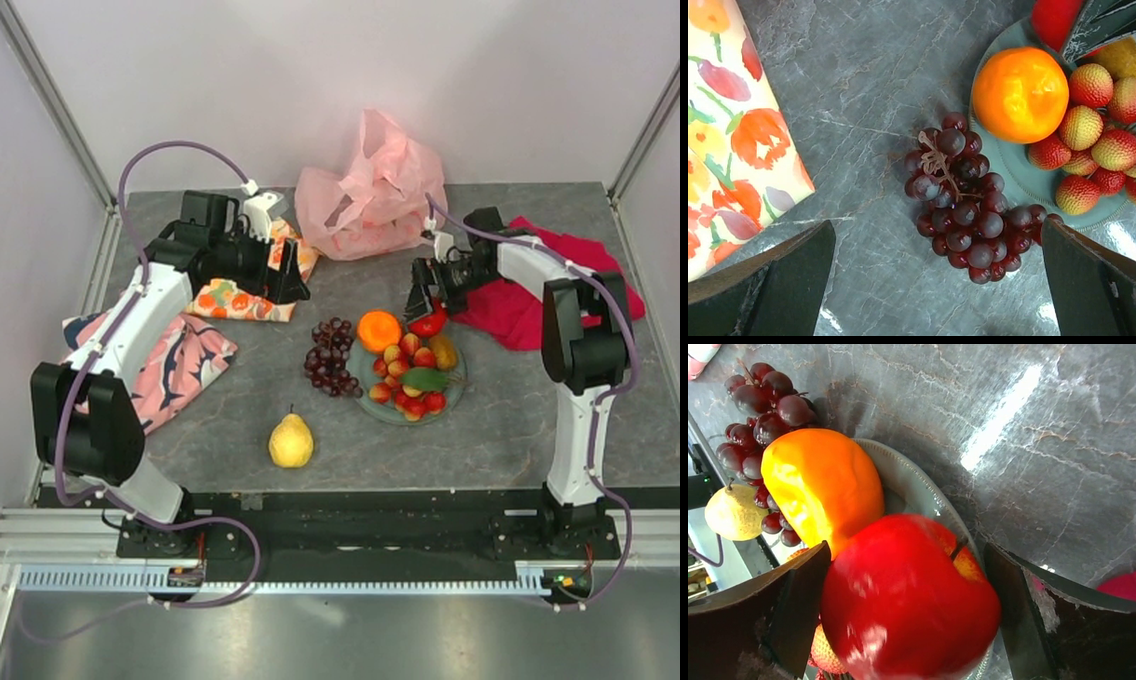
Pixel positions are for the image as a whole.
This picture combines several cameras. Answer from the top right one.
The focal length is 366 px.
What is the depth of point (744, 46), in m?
0.254
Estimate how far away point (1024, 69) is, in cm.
28.1
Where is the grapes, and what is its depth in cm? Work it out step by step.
Position in the image: (964, 206)
Opposite edges: (958, 222), (971, 202)
Size in pixels = √((971 - 958)² + (222 - 202)²) = 24 px
Real size ≈ 1.9 cm
Depth = focal length × real size / size in pixels = 366 × 1.9 / 24 = 29.0 cm
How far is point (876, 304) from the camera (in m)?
0.319
